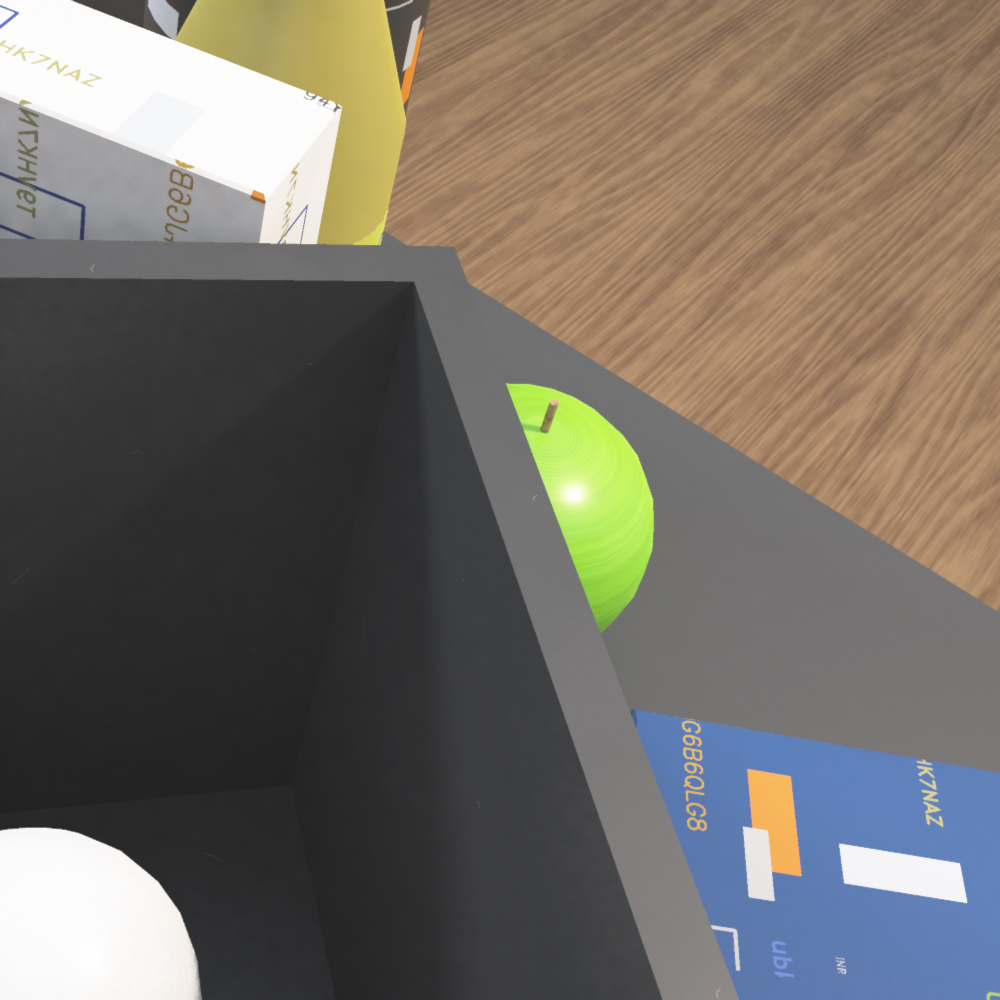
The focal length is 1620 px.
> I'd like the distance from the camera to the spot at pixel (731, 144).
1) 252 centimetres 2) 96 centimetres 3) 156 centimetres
1
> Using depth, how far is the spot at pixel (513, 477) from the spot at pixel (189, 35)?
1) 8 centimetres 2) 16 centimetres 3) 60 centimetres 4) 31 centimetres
2
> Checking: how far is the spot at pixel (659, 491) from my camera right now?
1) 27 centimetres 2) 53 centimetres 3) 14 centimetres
2
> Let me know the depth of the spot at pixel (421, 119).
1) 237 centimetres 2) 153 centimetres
1
